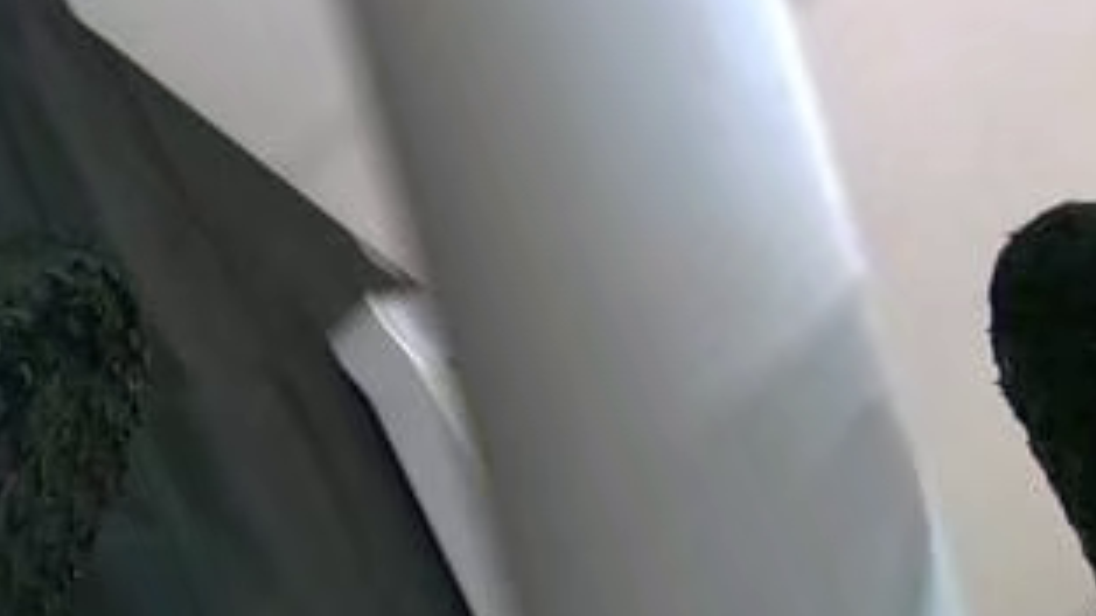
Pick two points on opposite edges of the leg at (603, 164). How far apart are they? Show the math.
Actual size ≈ 2.9 cm
Edges: (410, 217), (816, 106)
Size in pixels = √((816 − 410)² + (217 − 106)²) = 421 px
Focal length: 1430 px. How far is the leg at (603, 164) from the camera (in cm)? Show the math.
Depth = focal length × actual size / size in pixels = 1430 × 2.9 / 421 = 9.9 cm
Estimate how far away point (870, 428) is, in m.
0.090
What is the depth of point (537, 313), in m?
0.092
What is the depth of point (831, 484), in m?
0.088
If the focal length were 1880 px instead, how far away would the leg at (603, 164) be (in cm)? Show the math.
Depth = focal length × actual size / size in pixels = 1880 × 2.9 / 421 = 13.0 cm
